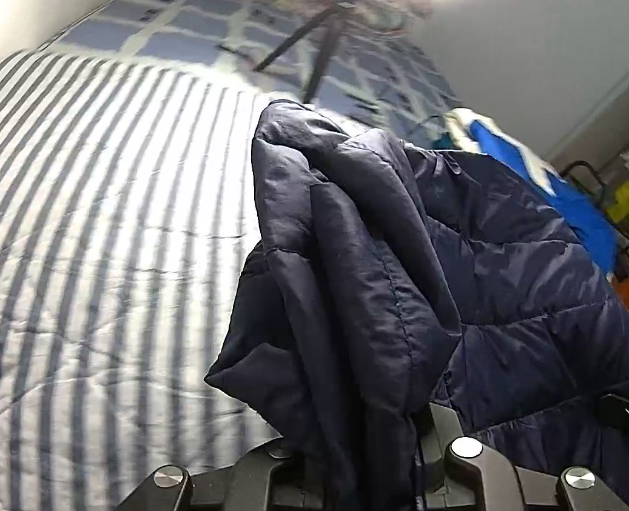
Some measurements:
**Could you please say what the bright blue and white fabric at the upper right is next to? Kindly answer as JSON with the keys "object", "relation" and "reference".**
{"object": "bright blue and white fabric", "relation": "next to", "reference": "dark navy quilted garment"}

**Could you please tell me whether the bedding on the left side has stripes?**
Yes, the bedding on the left has stripes.

**Which is the more faraway one, point 168,490 or the striped bed near 67,275?**
the striped bed near 67,275

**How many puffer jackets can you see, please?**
There is one puffer jacket.

